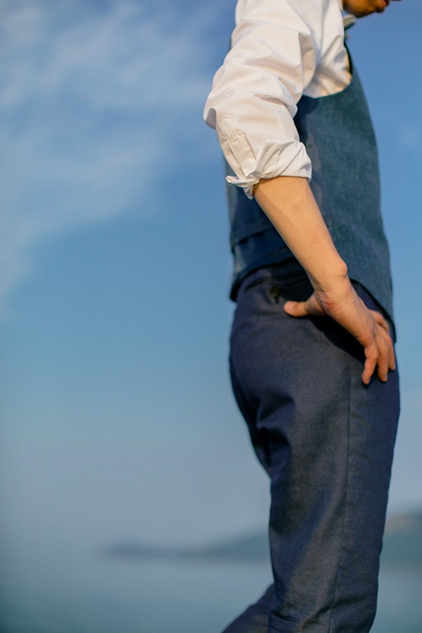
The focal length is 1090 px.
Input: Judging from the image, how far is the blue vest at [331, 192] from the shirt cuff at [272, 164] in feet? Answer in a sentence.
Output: The segment joining the blue vest at [331, 192] and the shirt cuff at [272, 164] has a length of 0.6 feet.
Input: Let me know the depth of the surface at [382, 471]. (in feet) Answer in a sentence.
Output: Looking through the camera, the surface at [382, 471] is about 5.8 feet away.
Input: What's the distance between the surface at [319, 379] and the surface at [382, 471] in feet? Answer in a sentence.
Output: The straight-line distance between the surface at [319, 379] and the surface at [382, 471] is 0.6 feet.
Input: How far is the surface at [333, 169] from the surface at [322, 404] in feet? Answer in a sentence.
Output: The actual distance between the surface at [333, 169] and the surface at [322, 404] is close to 1.3 feet.
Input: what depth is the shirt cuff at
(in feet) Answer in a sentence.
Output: The range from the camera to the shirt cuff is 5.5 feet.
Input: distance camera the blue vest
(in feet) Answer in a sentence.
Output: Relative to the camera, the blue vest sits at a depth of 6.0 feet.
